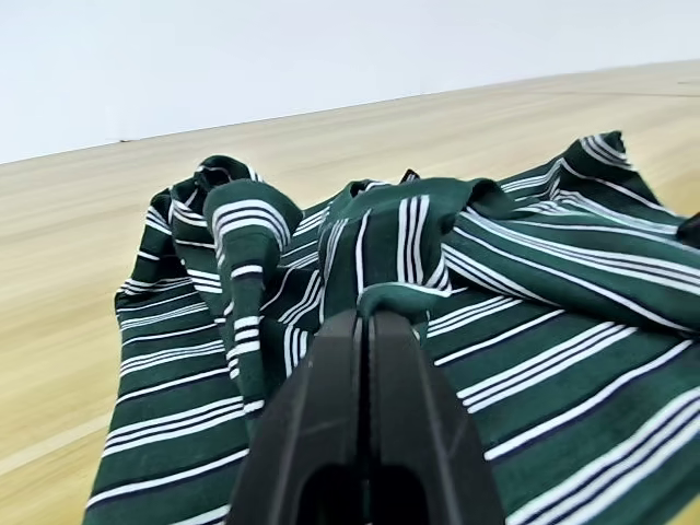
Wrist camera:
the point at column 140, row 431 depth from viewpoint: 5 in
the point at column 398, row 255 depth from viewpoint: 6 in
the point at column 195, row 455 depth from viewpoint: 5 in
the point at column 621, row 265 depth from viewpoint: 6 in
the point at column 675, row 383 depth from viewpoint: 5 in
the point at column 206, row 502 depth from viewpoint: 4 in
